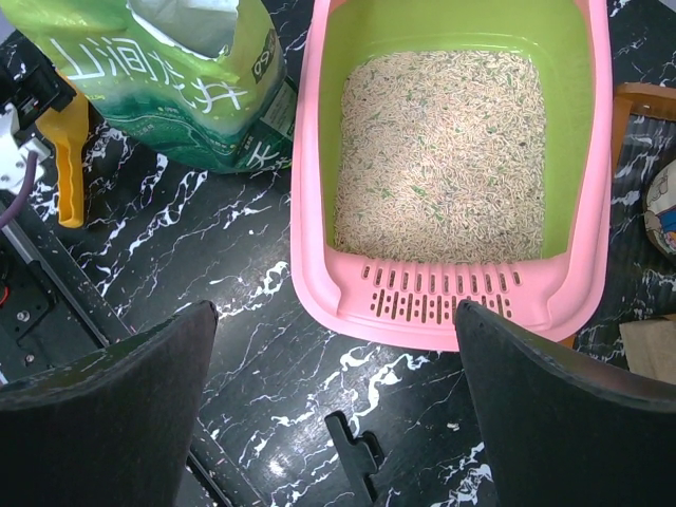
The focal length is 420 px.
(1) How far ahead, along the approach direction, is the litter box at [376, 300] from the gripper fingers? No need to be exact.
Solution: 13 cm.
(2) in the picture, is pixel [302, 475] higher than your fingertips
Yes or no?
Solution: No.
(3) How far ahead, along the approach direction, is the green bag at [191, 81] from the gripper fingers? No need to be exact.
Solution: 22 cm.
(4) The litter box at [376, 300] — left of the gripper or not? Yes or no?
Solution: No.
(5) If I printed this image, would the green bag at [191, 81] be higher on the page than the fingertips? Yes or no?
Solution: Yes.
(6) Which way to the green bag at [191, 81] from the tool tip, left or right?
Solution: Left.
